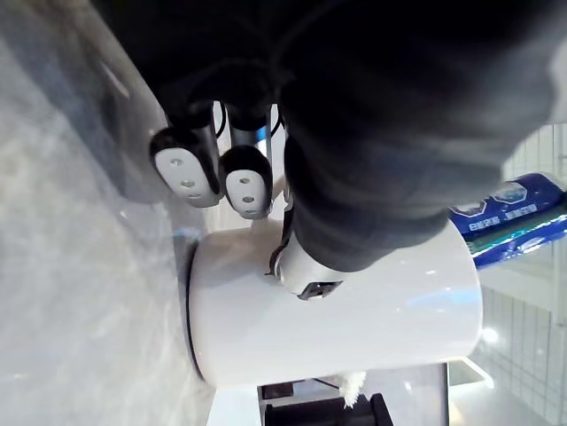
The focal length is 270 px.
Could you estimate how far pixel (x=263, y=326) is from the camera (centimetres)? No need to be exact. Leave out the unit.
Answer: 15
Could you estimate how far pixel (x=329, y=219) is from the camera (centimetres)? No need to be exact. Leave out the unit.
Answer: 9
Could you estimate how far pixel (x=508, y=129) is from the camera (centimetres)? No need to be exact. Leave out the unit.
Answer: 5
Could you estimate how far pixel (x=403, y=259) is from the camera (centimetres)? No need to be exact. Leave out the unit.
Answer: 15
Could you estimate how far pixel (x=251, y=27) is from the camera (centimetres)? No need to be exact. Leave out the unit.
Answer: 6
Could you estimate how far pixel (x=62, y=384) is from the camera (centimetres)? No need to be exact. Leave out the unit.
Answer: 7
